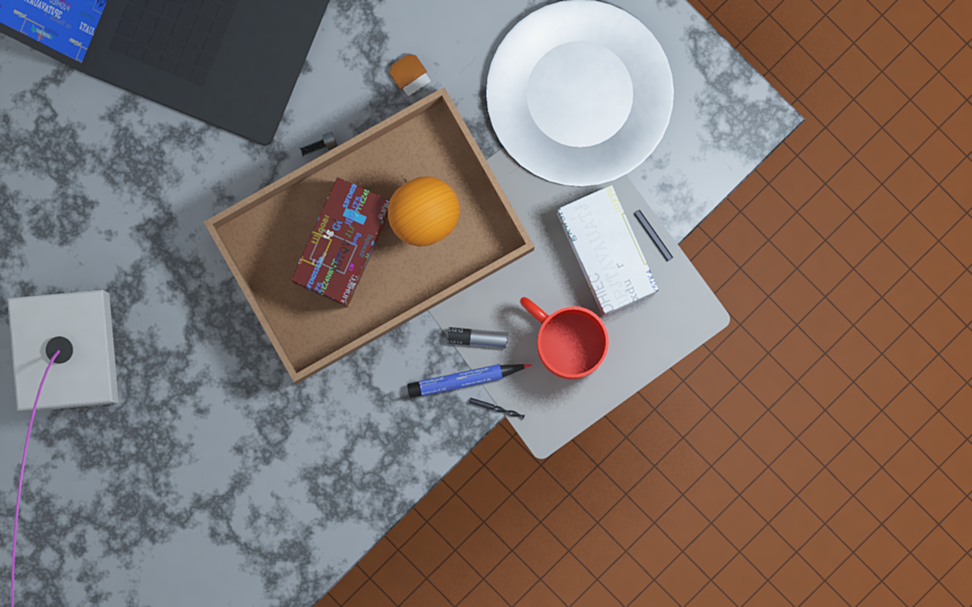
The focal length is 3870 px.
how about the mug near <569, 340>, is it farther than 9.2 meters from the camera no
For this photo, is the box near <342, 242> or the surface at <847, 8> closer to the camera? box near <342, 242>
What is the depth value of the marker near <462, 379> in m? Roughly is fine. 4.2
Under 2 meters from the camera, the surface at <215, 189>? no
what is distance of the surface at <755, 272> to the camera
[m] Roughly is fine. 5.2
